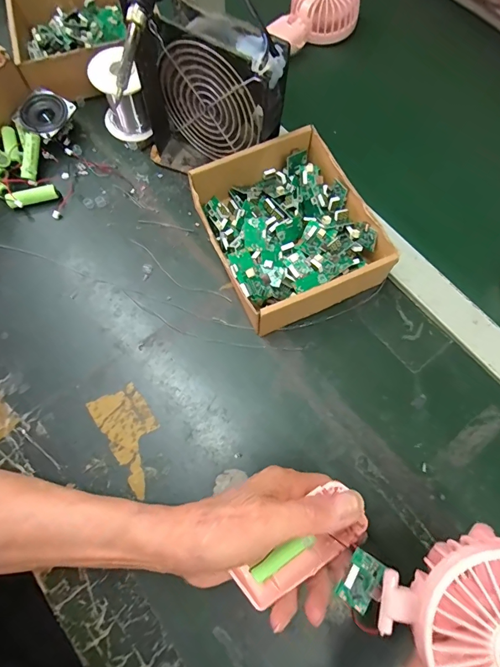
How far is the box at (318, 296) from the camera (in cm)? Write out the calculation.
Edges: (257, 145), (331, 306)
Physical span ≈ 17.0 cm
Apparent span = √((331 − 257)² + (306 − 145)²) = 177 px
Focal length ≈ 380 px
Depth = focal length × physical span / apparent span = 380 × 17.0 / 177 = 36.5 cm
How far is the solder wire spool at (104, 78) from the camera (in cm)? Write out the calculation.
Edges: (105, 48), (141, 146)
Physical span ≈ 11.3 cm
Apparent span = √((141 − 105)² + (146 − 48)²) = 104 px
Depth = focal length × physical span / apparent span = 380 × 11.3 / 104 = 41.3 cm
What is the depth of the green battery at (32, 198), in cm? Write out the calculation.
Edges: (5, 202), (57, 190)
Physical span ≈ 5.7 cm
Apparent span = √((57 − 5)² + (202 − 190)²) = 53 px
Depth = focal length × physical span / apparent span = 380 × 5.7 / 53 = 40.9 cm
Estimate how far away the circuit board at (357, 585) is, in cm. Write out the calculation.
Edges: (375, 557), (351, 609)
Physical span ≈ 3.5 cm
Apparent span = √((375 − 351)² + (609 − 557)²) = 57 px
Depth = focal length × physical span / apparent span = 380 × 3.5 / 57 = 23.3 cm
